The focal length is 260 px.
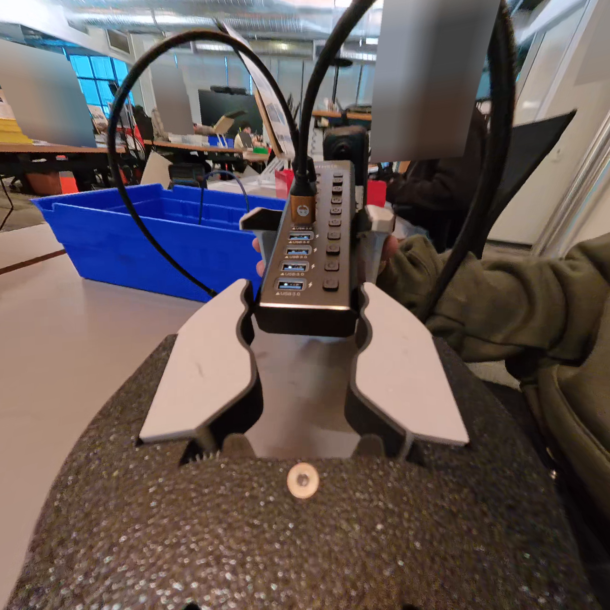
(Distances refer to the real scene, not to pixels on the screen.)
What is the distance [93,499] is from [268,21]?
269.17 inches

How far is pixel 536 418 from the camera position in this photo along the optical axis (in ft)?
0.803

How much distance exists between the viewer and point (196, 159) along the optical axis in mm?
3160

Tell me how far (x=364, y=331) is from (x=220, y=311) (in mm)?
57

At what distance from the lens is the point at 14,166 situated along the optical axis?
1.317 meters

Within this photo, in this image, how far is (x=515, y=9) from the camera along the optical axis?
11.547ft

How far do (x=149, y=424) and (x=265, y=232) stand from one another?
0.156 meters

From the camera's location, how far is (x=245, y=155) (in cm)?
389.3

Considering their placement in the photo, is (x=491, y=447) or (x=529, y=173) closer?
(x=491, y=447)

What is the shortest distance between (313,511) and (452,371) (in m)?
0.056

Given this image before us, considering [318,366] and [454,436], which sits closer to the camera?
[454,436]

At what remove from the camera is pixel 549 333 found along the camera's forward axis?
25.8 cm

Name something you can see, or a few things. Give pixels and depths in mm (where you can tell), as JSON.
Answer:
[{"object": "olive sleeve", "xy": [495, 297], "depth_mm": 271}, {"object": "thick black cable", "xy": [313, 85]}, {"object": "blue bin", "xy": [121, 251], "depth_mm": 308}, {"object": "gold USB plug", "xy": [302, 208], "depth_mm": 152}, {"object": "thin black cable", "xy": [113, 148]}, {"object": "grey table", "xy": [66, 330], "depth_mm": 262}]

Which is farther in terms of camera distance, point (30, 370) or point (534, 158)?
point (534, 158)

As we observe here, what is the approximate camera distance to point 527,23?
3.619m

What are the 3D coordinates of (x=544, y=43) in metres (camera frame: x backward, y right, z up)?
(-3.280, 3.064, 3.353)

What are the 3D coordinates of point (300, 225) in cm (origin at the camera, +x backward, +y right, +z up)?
(-15.6, -0.3, 4.9)

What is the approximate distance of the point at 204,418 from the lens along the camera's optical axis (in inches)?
2.51
